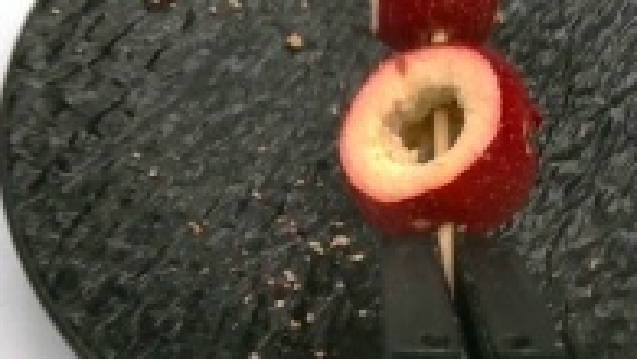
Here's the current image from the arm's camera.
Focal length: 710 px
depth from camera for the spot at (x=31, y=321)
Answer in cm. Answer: 17.0 cm
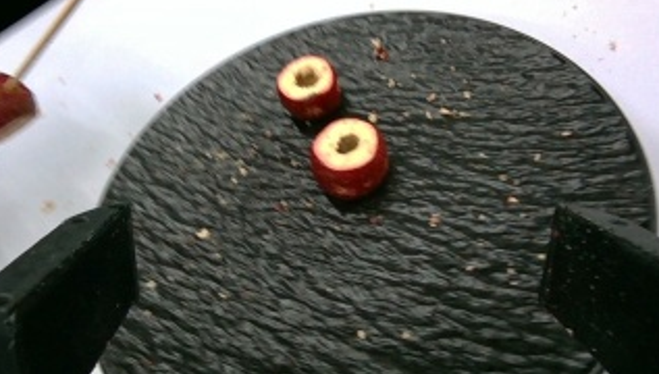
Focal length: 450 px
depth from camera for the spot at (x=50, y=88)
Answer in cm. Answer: 32.3 cm
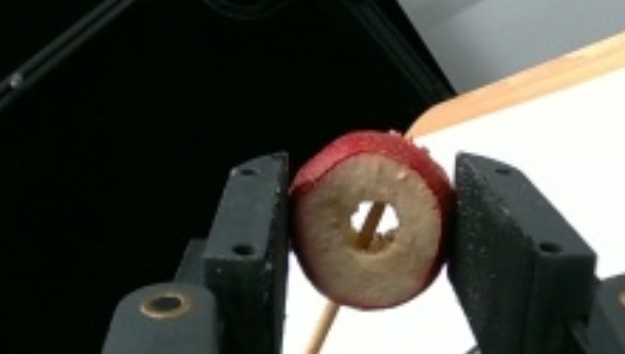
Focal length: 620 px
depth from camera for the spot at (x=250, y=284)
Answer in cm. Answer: 7.5 cm
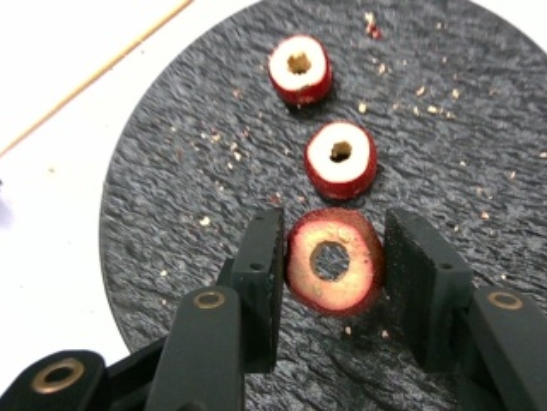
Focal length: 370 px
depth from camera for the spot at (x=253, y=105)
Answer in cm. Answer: 18.8 cm
